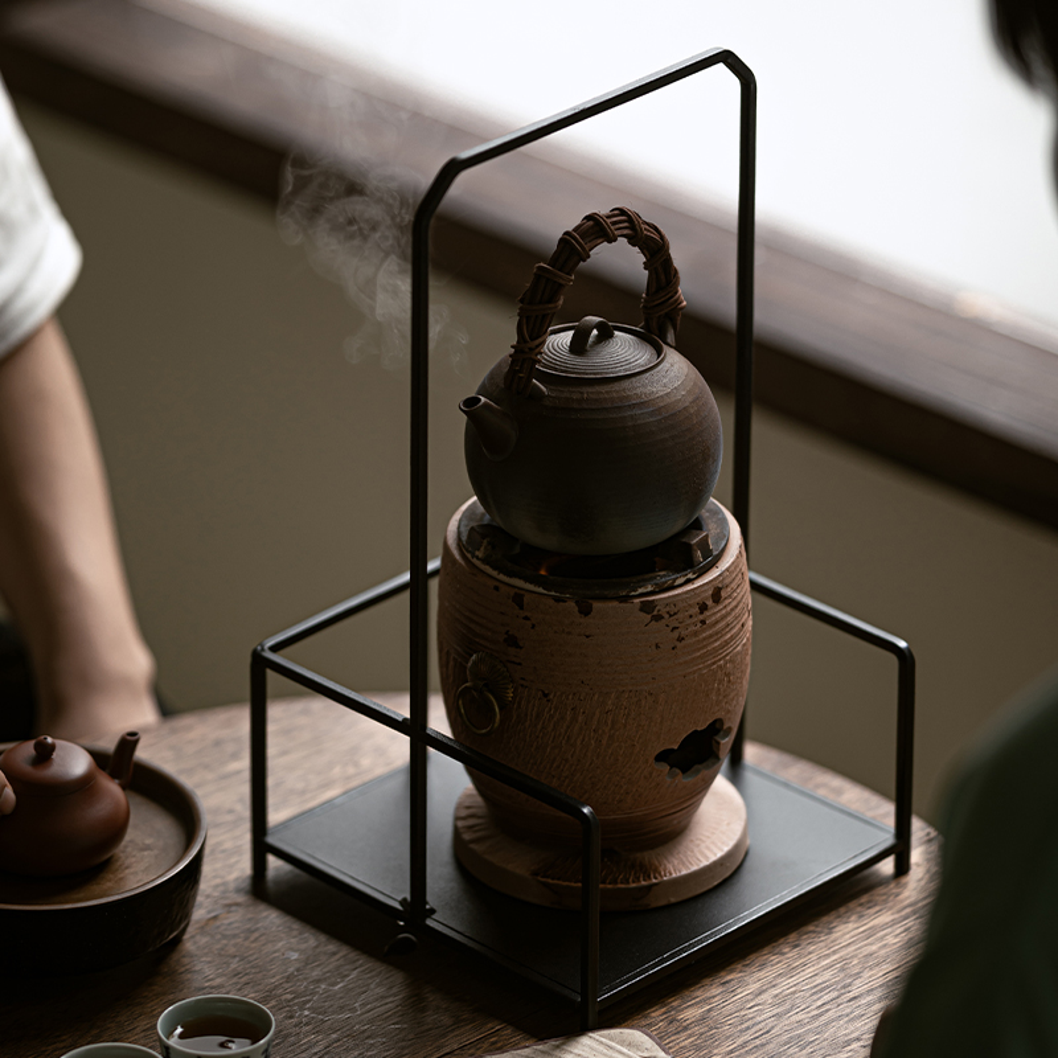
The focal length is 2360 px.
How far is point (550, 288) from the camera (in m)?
1.214
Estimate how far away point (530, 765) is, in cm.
127.9
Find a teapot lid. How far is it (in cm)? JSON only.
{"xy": [599, 349], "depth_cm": 126.2}
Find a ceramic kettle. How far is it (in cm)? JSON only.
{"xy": [594, 411], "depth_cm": 123.2}
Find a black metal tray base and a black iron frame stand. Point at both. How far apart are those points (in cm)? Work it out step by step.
Black metal tray base: pixel (552, 938), depth ~ 130.1 cm
Black iron frame stand: pixel (450, 750), depth ~ 128.1 cm
Difference across the image ~ 11.9 cm
Depth difference = 130.1 - 128.1 = 2.0 cm
Distance = sqrt(difference across the image**2 + depth difference**2) = sqrt(11.9**2 + 2.0**2) = 12.1 cm
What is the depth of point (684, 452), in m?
1.252
